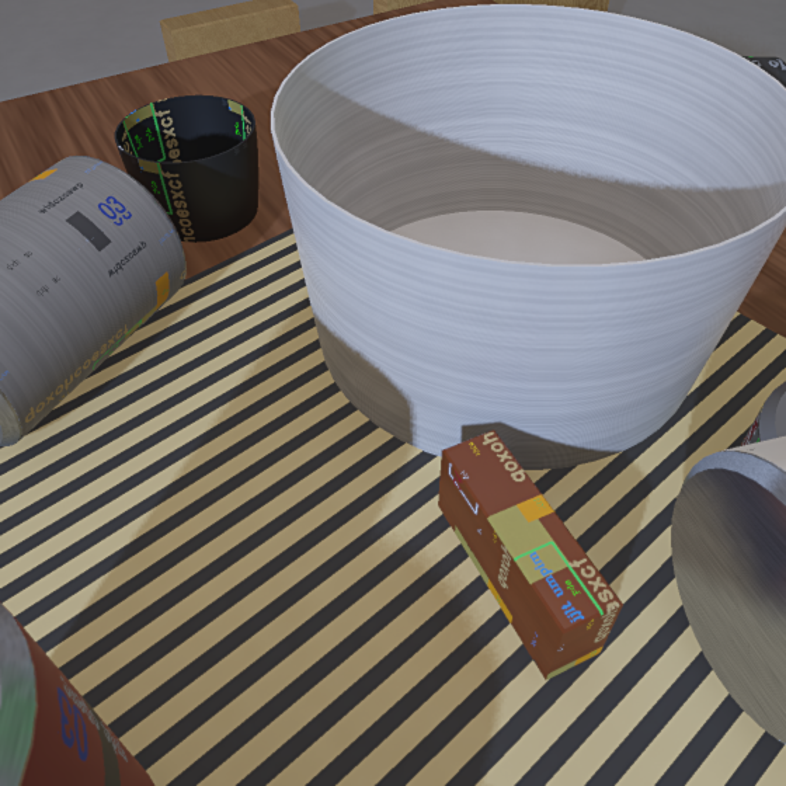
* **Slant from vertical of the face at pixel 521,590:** 0°
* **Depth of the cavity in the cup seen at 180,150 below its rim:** 4.4 cm
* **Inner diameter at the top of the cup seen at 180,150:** 6.9 cm
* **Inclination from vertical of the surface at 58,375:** 7°
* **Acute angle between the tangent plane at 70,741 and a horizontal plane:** 90°
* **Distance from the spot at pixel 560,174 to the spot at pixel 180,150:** 21.3 cm
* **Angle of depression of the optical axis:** 47°
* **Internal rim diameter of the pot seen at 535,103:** 19.1 cm
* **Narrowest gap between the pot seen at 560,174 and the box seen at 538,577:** 0.6 cm
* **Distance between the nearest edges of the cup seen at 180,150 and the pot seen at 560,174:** 5.8 cm
